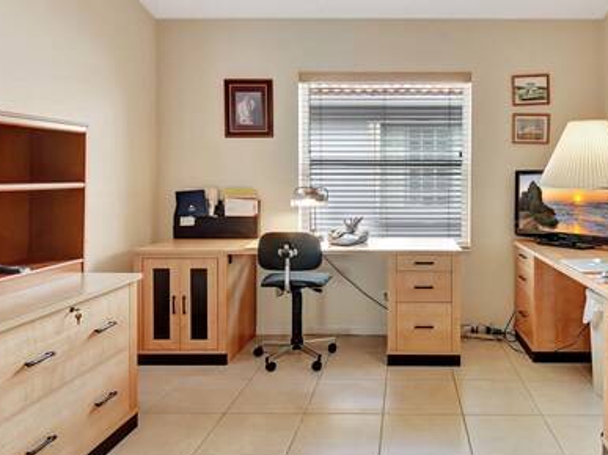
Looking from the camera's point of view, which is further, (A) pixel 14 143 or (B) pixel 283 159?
(B) pixel 283 159

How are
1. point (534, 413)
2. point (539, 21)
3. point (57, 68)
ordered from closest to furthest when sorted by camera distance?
1. point (534, 413)
2. point (57, 68)
3. point (539, 21)

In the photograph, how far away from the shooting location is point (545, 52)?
361cm

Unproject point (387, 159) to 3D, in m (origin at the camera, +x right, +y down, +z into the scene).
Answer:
(0.70, -0.57, 3.96)

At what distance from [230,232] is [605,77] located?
320 cm

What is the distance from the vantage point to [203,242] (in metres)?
3.88

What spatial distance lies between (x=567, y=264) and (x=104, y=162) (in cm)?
301

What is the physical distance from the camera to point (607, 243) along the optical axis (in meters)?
3.14

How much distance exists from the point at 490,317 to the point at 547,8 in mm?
2469

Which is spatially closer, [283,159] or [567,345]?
[567,345]

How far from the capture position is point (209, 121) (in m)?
4.10

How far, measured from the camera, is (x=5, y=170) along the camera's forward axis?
2.62 m

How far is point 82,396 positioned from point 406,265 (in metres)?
1.99

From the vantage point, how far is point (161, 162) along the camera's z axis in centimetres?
418

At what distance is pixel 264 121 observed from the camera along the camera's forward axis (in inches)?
158

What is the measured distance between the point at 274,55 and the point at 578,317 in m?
3.05

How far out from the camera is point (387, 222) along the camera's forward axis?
13.1ft

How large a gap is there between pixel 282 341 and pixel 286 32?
8.13ft

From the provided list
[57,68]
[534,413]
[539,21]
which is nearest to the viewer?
[534,413]

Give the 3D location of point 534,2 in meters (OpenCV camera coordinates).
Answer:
(1.72, -1.69, 3.39)

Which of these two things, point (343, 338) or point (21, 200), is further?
point (343, 338)

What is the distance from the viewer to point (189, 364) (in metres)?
3.57

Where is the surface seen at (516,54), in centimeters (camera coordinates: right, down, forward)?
(169, -139, 366)
